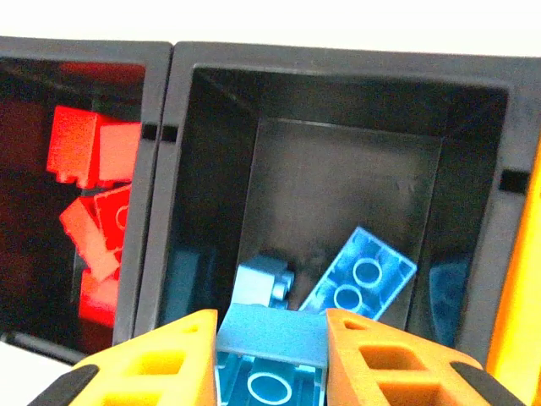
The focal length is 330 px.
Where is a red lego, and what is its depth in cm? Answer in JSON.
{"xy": [79, 222], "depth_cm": 19.2}
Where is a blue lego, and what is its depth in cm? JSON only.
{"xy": [367, 275], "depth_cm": 16.0}
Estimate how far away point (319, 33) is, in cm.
18.3
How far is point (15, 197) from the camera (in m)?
0.185
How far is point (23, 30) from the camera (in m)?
0.243
